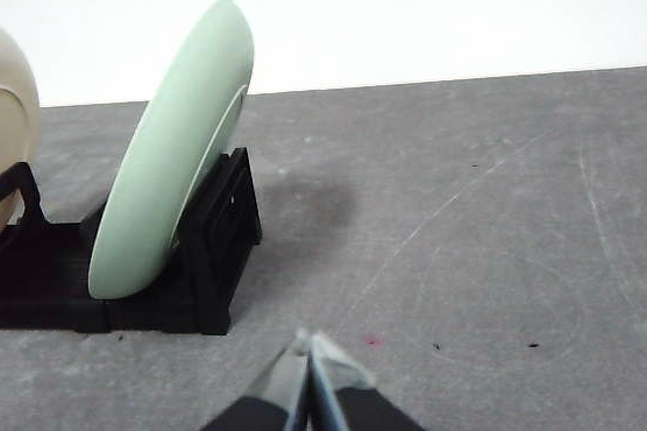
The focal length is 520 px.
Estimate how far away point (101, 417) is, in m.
0.282
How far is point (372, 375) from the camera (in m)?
0.287
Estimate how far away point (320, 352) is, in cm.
11.9
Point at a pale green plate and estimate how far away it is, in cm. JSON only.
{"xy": [186, 126], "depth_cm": 24.9}
